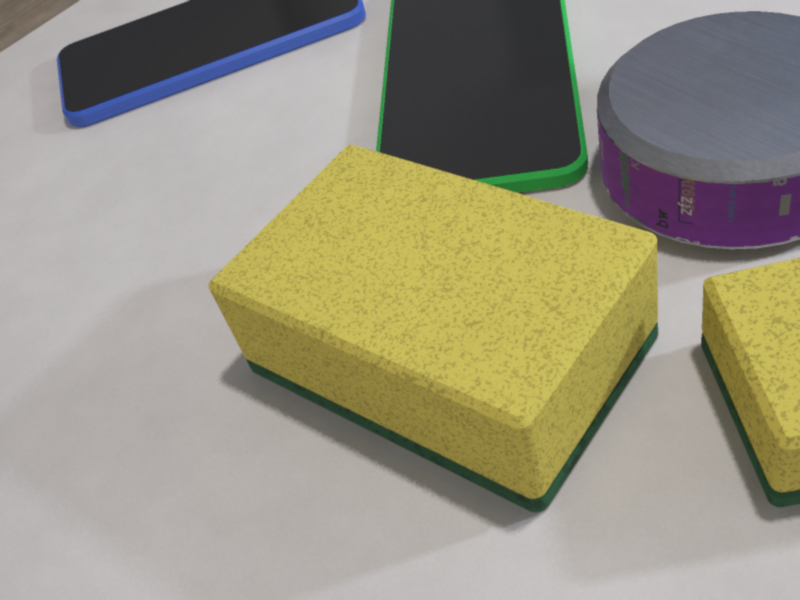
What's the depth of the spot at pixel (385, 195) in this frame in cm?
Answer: 27.2 cm, roughly.
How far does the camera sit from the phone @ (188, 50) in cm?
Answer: It's roughly 42.3 cm from the lens.
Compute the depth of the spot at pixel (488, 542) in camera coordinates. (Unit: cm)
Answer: 23.4 cm from the camera.
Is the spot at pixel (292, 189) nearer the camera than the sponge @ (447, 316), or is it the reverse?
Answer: It looks like the sponge @ (447, 316) is nearer.
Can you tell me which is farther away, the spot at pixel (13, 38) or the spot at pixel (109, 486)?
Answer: The spot at pixel (13, 38) is farther.
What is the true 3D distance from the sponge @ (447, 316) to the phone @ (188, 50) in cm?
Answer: It comes to 24.8 cm.
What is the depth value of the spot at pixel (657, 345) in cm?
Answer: It's roughly 26.5 cm from the lens.
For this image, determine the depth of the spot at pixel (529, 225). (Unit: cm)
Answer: Around 25.0 cm.
